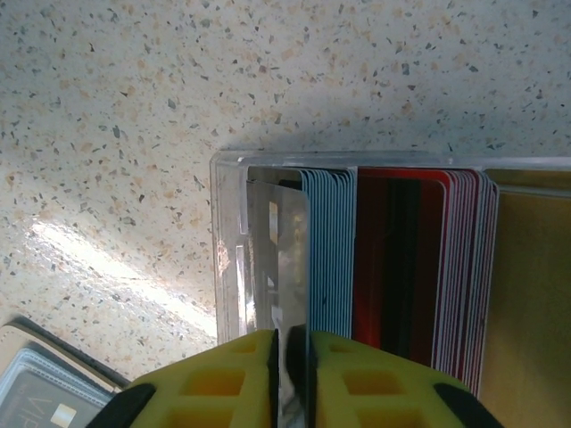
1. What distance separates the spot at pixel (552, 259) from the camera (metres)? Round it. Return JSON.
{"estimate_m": 0.08}
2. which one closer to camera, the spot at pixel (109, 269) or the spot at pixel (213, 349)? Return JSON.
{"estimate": "spot at pixel (213, 349)"}
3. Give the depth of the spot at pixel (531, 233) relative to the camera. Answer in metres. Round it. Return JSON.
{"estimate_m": 0.09}
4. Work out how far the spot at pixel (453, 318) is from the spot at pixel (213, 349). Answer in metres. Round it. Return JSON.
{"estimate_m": 0.06}
